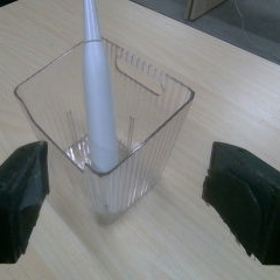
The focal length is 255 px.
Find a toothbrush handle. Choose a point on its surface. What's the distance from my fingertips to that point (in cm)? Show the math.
Where the fingertips would meet: at (124, 154), depth ≈ 11.2 cm
Toothbrush handle: at (101, 117), depth ≈ 21.2 cm
Ahead = object depth − fingertip depth = 21.2 − 11.2 = 10.0 cm
Right of the fingertips ≈ -1.2 cm
Down from the fingertips ≈ -2.5 cm
Total distance = √(ahead² + right² + down²) = √(10.0² + (-1.2)² + (-2.5)²) = 10.4 cm
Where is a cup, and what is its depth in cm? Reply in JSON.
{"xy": [149, 117], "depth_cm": 22.9}
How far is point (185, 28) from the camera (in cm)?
43.8
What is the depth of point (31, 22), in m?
0.466
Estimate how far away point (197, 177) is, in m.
0.265
